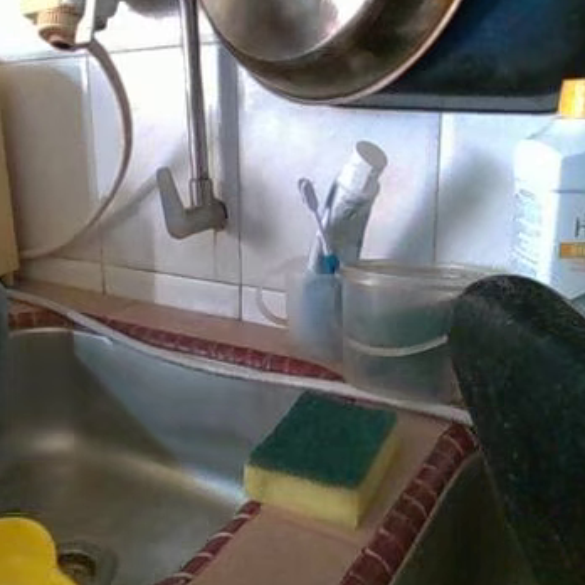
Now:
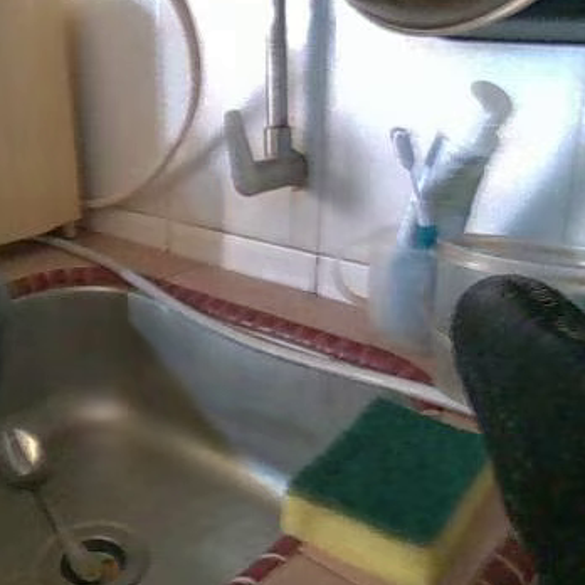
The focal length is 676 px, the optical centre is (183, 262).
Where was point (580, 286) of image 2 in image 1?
[446, 293]
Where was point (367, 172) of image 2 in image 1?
[276, 214]
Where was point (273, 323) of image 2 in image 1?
[207, 346]
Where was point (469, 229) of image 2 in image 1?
[362, 256]
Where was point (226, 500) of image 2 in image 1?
[176, 506]
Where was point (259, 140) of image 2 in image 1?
[186, 191]
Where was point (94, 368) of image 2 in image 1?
[45, 403]
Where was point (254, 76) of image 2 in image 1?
[172, 136]
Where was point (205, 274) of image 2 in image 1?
[142, 309]
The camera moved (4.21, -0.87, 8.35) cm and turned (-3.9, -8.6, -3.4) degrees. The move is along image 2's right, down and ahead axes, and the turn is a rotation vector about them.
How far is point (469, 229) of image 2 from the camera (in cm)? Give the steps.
In image 1: (362, 256)
Lens distortion: small
Without the rotation = (362, 256) rotated by (3.9, 8.6, 3.4) degrees = (478, 223)
Disparity in x = 478 - 469 = 9 px, too small to triangulate
Estimated depth: about 47.3 cm
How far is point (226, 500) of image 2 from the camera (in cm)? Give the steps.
In image 1: (176, 506)
Lens distortion: small
Without the rotation = (176, 506) rotated by (3.9, 8.6, 3.4) degrees = (264, 459)
Disparity in y = 459 - 500 = -41 px
Pixels from centre = 459 - 262 = 197 px
Depth = (focal length * move down - pixels from centre * move ahead) / disparity = (676 * (-0.87) - 197 * 8.35) / (-41) = (-588.12 - 1644.95) / (-41) = -2233.07 / (-41) = 54.5 cm
